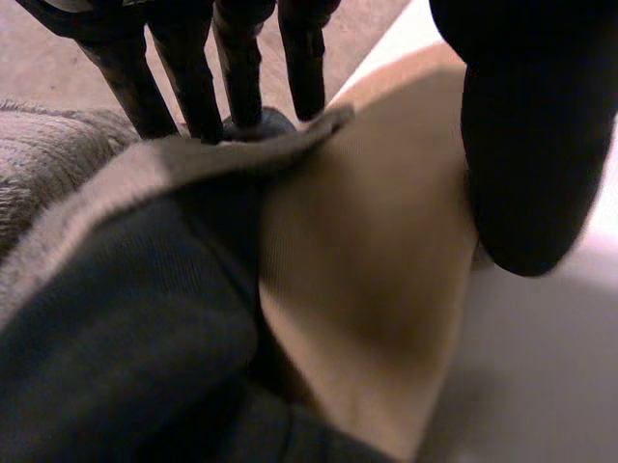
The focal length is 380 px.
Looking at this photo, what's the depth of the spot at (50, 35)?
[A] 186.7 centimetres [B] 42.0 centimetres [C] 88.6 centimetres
[B]

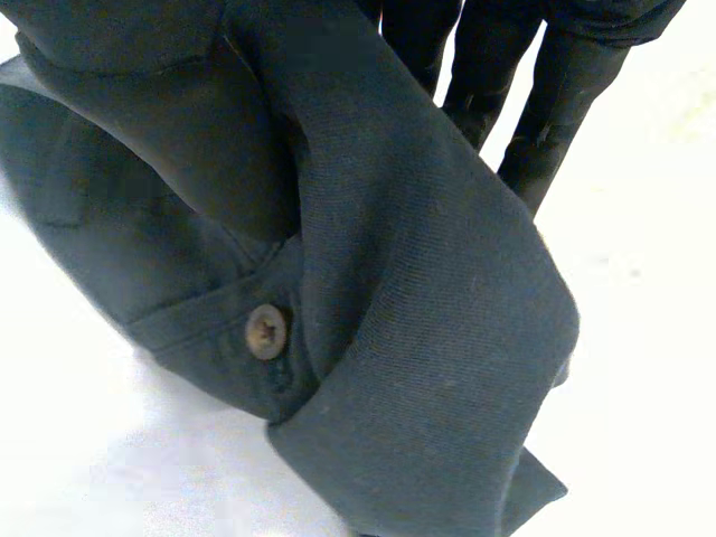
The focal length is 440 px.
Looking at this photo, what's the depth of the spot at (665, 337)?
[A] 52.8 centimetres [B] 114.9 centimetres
[A]

